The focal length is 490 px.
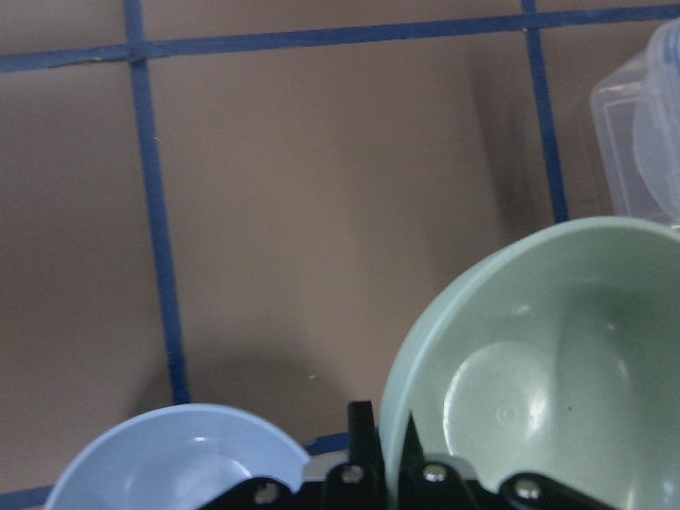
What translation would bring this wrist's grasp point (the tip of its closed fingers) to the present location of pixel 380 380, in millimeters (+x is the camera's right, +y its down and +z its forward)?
(11, 17, 133)

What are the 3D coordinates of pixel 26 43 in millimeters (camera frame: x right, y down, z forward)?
(-179, -120, 278)

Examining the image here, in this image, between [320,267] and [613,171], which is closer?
[320,267]

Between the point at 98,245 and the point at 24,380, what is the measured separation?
83 millimetres

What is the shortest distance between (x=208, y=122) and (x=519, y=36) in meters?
0.20

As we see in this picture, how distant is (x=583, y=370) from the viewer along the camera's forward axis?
19.4 cm

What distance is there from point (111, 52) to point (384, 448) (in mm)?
269

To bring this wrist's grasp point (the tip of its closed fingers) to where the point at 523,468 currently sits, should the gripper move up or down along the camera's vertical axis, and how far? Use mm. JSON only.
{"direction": "down", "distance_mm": 27}

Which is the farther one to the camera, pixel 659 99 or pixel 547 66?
pixel 547 66

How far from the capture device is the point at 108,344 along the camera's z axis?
0.28m

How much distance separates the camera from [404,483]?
0.385ft

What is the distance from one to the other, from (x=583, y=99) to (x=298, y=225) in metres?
0.20

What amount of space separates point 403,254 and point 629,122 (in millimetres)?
170

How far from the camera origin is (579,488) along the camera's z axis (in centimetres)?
19.2

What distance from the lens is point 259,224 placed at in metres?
0.29

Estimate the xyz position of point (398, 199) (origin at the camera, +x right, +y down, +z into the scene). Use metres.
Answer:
(0.034, -0.034, 0.300)

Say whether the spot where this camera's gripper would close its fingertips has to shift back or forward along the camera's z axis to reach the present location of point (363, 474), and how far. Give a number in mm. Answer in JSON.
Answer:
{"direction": "back", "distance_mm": 47}

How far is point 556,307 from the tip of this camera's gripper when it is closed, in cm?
8.3

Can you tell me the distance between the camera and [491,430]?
0.638 feet

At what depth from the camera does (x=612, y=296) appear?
0.600 feet

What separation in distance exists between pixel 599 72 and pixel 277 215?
0.23 metres

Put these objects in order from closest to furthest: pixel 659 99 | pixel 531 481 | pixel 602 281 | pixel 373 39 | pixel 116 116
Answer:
pixel 531 481 → pixel 602 281 → pixel 659 99 → pixel 116 116 → pixel 373 39

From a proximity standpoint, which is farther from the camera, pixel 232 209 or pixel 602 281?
pixel 232 209

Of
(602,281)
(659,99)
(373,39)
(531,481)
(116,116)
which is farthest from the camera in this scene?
(373,39)

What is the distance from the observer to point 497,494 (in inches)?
4.22

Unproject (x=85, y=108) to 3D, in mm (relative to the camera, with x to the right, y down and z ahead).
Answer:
(-146, -83, 280)

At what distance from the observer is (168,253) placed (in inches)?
11.09
